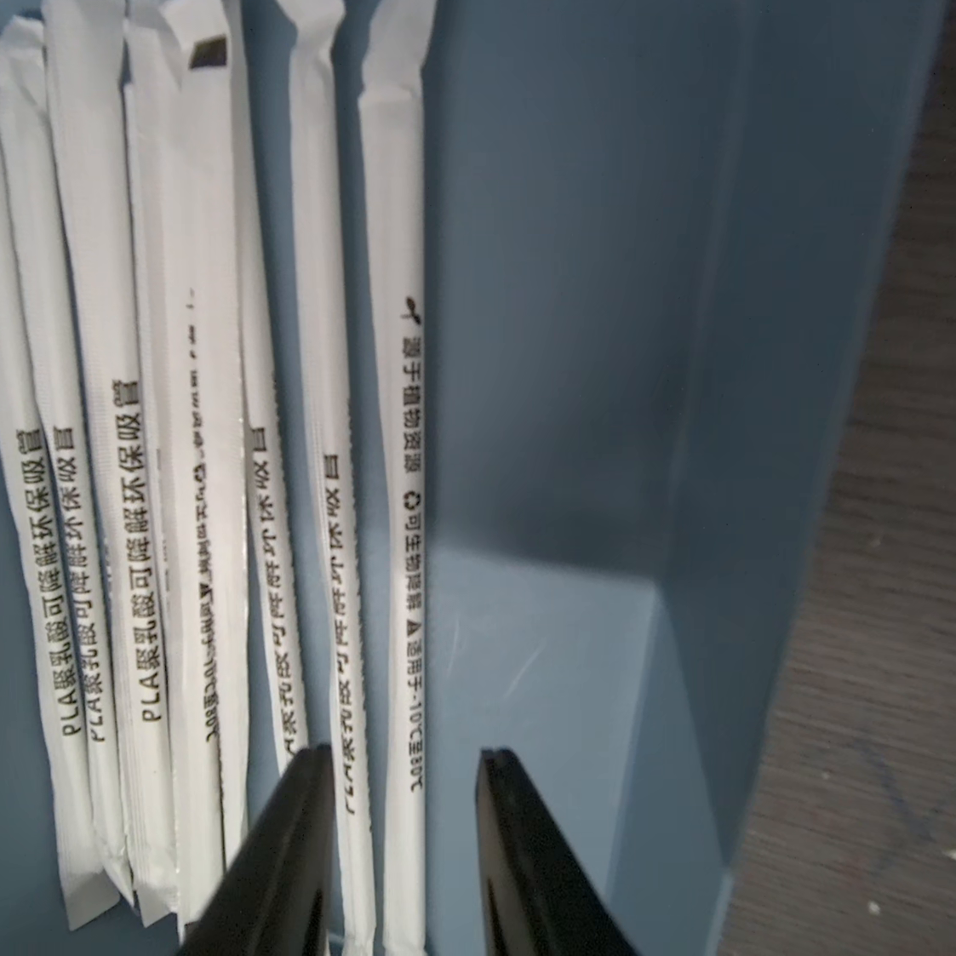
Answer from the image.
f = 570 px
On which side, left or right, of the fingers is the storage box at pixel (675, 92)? right
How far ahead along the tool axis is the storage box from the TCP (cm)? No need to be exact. 5
